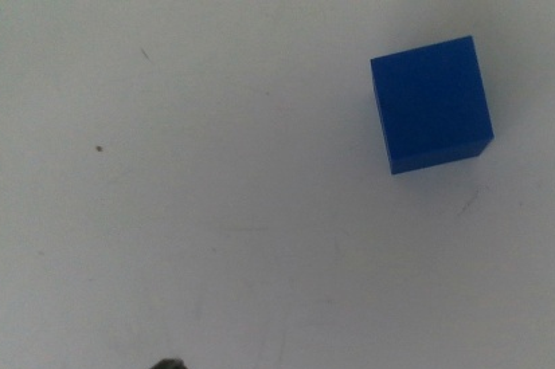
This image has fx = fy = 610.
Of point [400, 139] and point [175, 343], point [175, 343] is lower.
